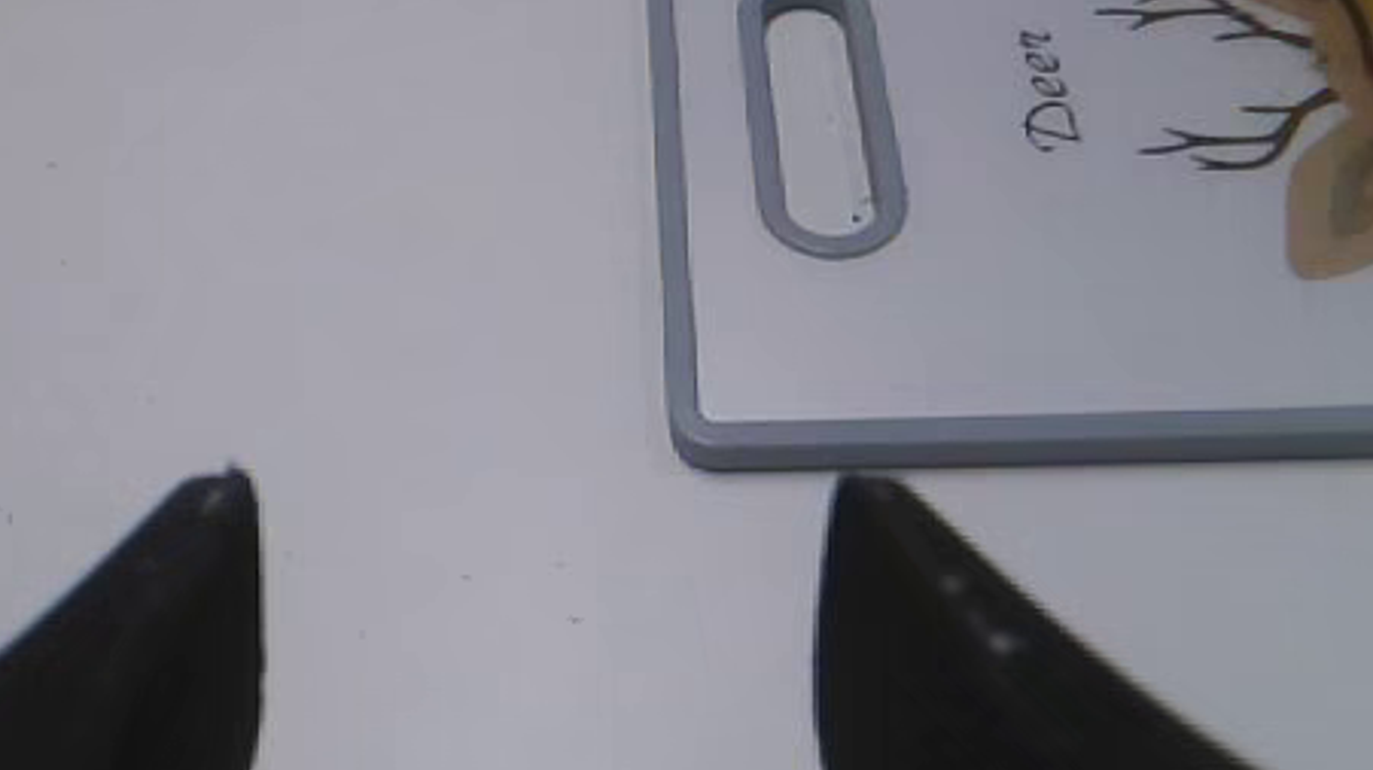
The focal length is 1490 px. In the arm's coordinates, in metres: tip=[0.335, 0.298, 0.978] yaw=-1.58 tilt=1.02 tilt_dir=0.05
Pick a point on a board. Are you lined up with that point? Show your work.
Board: pixel (960, 421)
Spot straight below the gripper: below the picture
Offset right in the picture ≈ 0.089 m
Offset up in the picture ≈ 0.132 m
Picture right, in the arm's axes = (cos(yaw), sin(yaw)) = (cos(-1.58), sin(-1.58)) = (-0.009, -1.000)
Picture up, in the arm's axes = (-sin(yaw), cos(yaw)) = (1.000, -0.009)
Move = offset right × picture right + offset up × picture up = 0.089 × (-0.009, -1.000) + 0.132 × (1.000, -0.009) = (0.131, -0.090) m
New position = tip + move = (0.335, 0.298) + (0.131, -0.090) = (0.466, 0.208) m
Length of the move = √(0.131² + (-0.090)²) = 0.159 m
Lined up (within 0.02 m)? 0.159 ≥ 0.02, so no
